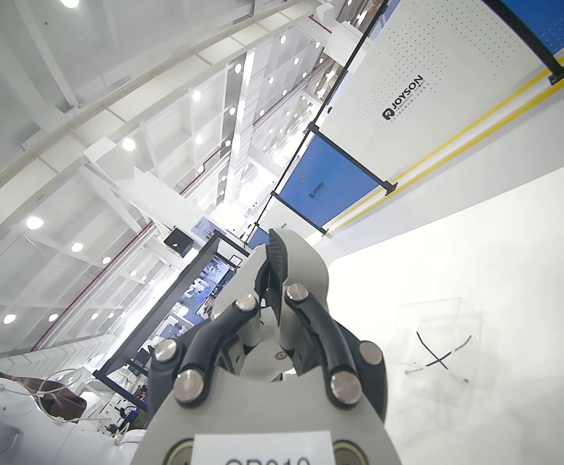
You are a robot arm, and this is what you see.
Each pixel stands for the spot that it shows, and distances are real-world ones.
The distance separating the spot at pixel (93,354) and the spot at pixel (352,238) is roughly 555 cm.
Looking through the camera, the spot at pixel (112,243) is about 387 cm away.
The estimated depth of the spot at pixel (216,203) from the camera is 534 cm.
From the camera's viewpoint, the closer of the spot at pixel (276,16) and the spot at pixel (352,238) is the spot at pixel (352,238).
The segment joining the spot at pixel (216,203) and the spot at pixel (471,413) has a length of 545 cm.
